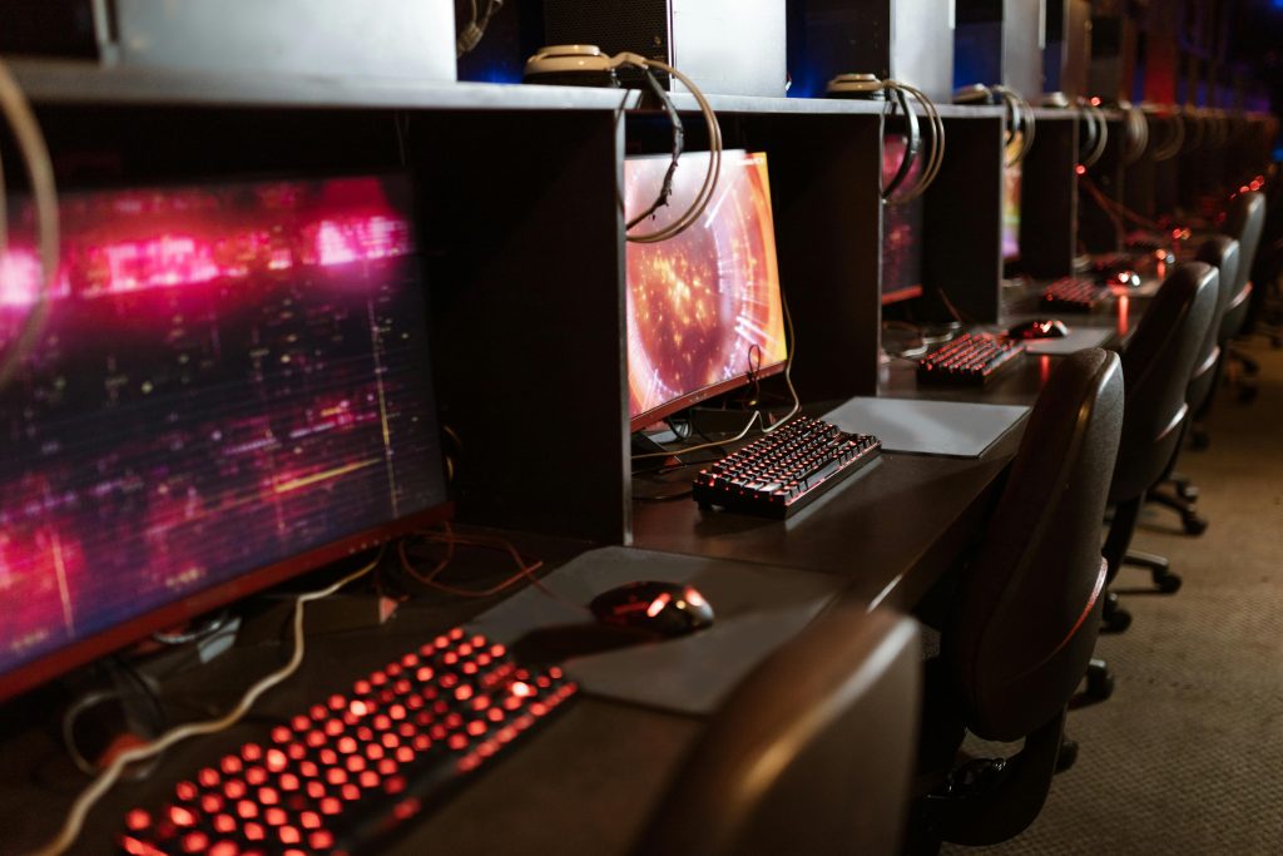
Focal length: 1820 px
The black mouse located at (653, 607) — depth in meters? Leave out the unit. 1.76
The desk divider panel located at (529, 315) — depth in meters? Leave out the unit. 2.01
The computer monitor located at (701, 286) — depth in meters? Leave out the unit. 2.41
The point at (498, 736) — depth in meters? Leave out the unit. 1.56
The gaming keyboard located at (784, 469) — depth in meters? Leave out the unit. 2.15
The point at (625, 716) — depth in meters? Leave out the unit. 1.61
